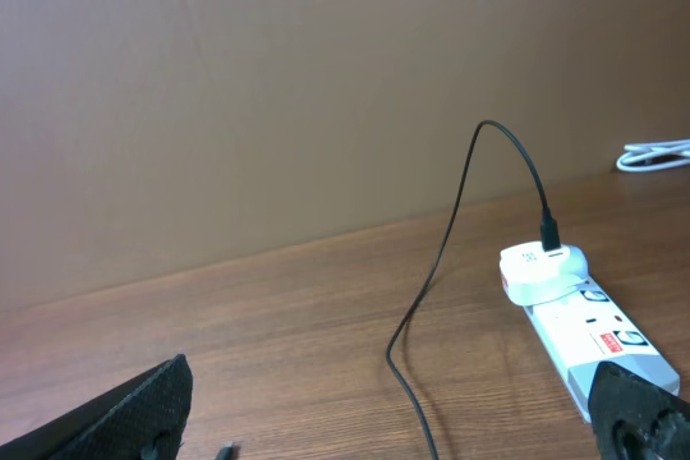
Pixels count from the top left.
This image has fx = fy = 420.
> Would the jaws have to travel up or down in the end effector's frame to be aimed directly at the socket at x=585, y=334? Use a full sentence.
For pointing at the socket at x=585, y=334, the required vertical shift in the gripper frame is down.
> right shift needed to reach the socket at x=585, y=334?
yes
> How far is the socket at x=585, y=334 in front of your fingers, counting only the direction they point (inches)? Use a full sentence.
Measured along the approach axis, the fingertips are short of the socket at x=585, y=334 by 6.8 inches.
